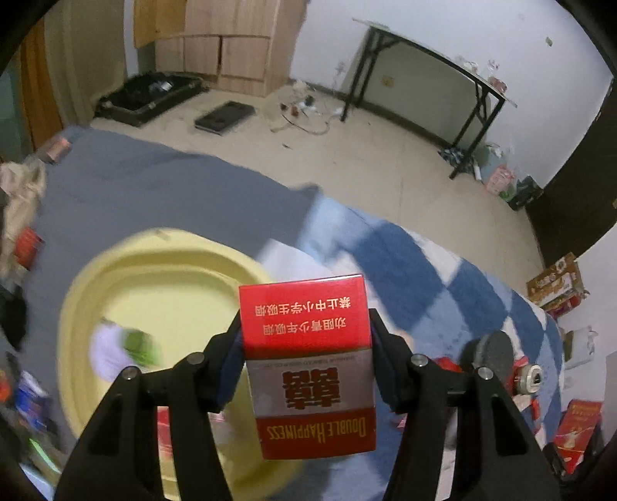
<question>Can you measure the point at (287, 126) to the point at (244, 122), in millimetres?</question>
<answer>247 millimetres</answer>
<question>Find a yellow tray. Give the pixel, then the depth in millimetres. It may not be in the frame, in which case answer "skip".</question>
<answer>(162, 270), 210 millimetres</answer>
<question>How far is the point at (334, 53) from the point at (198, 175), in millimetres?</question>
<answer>1749 millimetres</answer>
